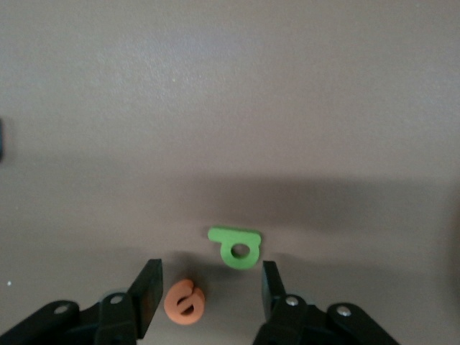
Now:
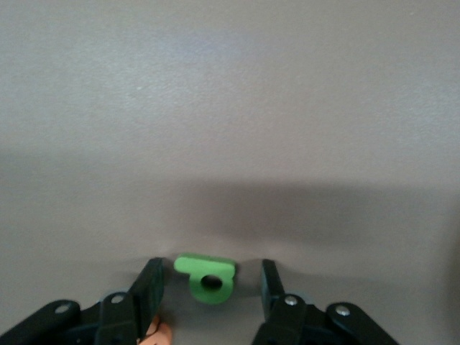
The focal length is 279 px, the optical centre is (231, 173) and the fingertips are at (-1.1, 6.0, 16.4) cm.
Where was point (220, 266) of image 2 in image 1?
[248, 235]
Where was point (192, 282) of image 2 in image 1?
[223, 249]
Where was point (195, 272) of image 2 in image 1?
[226, 240]
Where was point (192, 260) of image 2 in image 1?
[223, 231]
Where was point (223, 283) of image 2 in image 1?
[251, 250]
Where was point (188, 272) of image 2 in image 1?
[220, 240]
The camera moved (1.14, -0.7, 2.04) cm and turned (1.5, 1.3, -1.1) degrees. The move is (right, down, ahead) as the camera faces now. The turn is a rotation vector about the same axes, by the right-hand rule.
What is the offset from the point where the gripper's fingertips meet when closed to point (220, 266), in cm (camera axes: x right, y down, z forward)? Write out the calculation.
Match in image 1: (248, 235)
Lens distortion: small
With the camera's turn undone = (248, 235) rotated by (-1.5, -1.3, 1.1) degrees = (240, 243)
Disparity in y = 243 - 266 = -23 px
Pixels from centre = 243 - 173 = 70 px
Depth = (focal length × move down - pixels from centre × move ahead) / disparity = (279 × (-0.7) - 70 × 2.04) / (-23) = (-195.3 - 142.8) / (-23) = -338.1 / (-23) = 14.7 cm
Right of the camera = (x - centre x) × depth / focal length = (220 - 231) × 14.7 / 279 = -0.6 cm
Down from the camera = (y - centre y) × depth / focal length = (266 - 173) × 14.7 / 279 = 4.9 cm
From the fingertips = (right, down, depth) - fingertips = (-0.6, 4.9, 14.7) - (-1.1, 6.0, 16.4) = (0.5, -1.1, -1.7) cm
Between the fingers? maybe
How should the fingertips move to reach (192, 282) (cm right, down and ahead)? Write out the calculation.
Match in image 1: (223, 249)
Lens distortion: small
With the camera's turn undone = (223, 249) rotated by (-1.5, -1.3, 1.1) degrees = (215, 257)
Disparity in y = 257 - 282 = -25 px
Pixels from centre = 257 - 173 = 84 px
Depth = (focal length × move down - pixels from centre × move ahead) / disparity = (279 × (-0.7) - 84 × 2.04) / (-25) = (-195.3 - 171.36) / (-25) = -366.66 / (-25) = 14.7 cm
Right of the camera = (x - centre x) × depth / focal length = (192 - 231) × 14.7 / 279 = -2.1 cm
Down from the camera = (y - centre y) × depth / focal length = (282 - 173) × 14.7 / 279 = 5.7 cm
From the fingertips = (right, down, depth) - fingertips = (-2.1, 5.7, 14.7) - (-1.1, 6.0, 16.4) = (-1.0, -0.3, -1.7) cm
Between the fingers? yes
